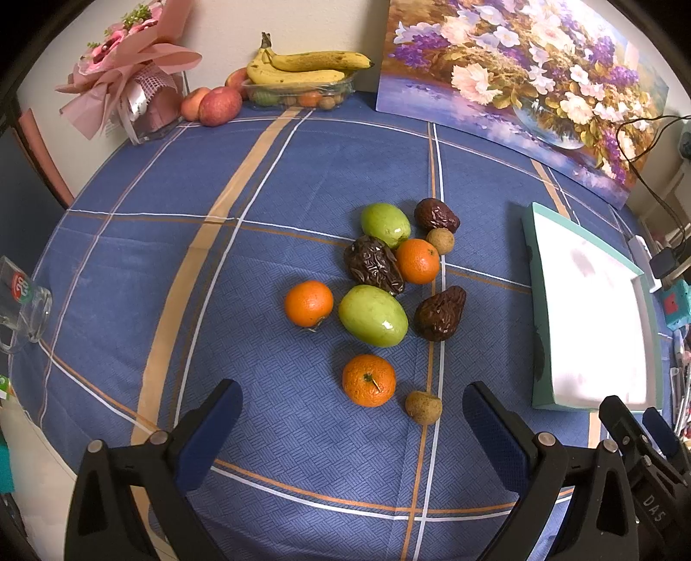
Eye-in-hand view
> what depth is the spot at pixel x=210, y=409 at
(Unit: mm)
75 millimeters
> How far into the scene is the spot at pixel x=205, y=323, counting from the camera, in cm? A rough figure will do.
20 centimeters
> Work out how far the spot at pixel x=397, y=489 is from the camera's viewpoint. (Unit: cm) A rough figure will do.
15 centimeters
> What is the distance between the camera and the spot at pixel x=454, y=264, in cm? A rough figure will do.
23 centimeters
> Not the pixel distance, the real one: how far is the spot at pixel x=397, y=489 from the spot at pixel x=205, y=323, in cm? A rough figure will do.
20 centimeters
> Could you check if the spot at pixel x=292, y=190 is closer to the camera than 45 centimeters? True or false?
true
